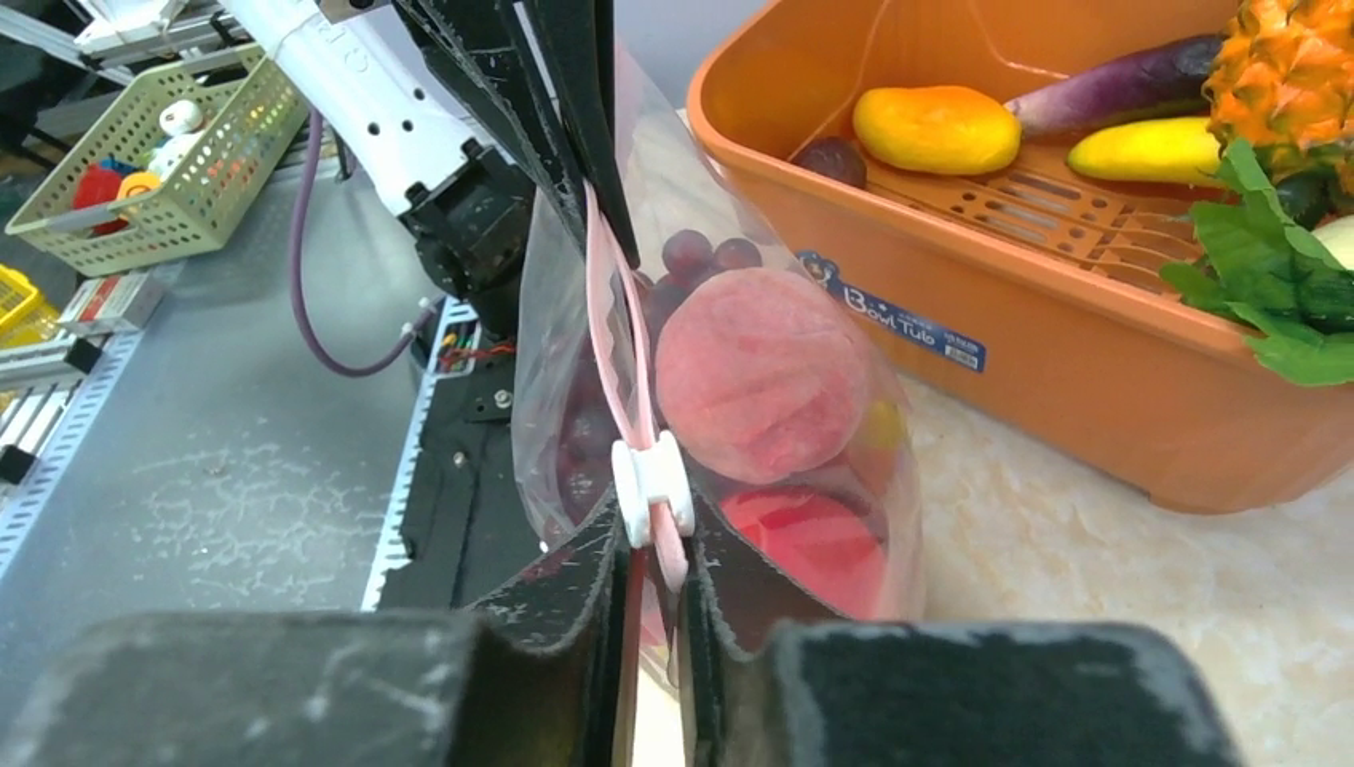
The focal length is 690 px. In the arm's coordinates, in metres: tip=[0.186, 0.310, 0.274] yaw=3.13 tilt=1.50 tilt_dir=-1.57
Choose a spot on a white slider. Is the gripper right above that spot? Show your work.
White slider: pixel (650, 488)
Spot straight below the gripper: (659, 483)
Offset right in the picture ≈ 0.005 m
Offset up in the picture ≈ -0.016 m
Picture right, in the arm's axes = (cos(yaw), sin(yaw)) = (cos(3.13), sin(3.13)) = (-1.000, 0.012)
Picture up, in the arm's axes = (-sin(yaw), cos(yaw)) = (-0.012, -1.000)
Move = offset right × picture right + offset up × picture up = 0.005 × (-1.000, 0.012) + (-0.016) × (-0.012, -1.000) = (-0.005, 0.016) m
Target = tip + move = (0.186, 0.310) + (-0.005, 0.016) = (0.181, 0.326) m
Distance to move = √((-0.005)² + 0.016²) = 0.017 m
Lined up (within 0.02 m)? 0.017 < 0.02, so yes
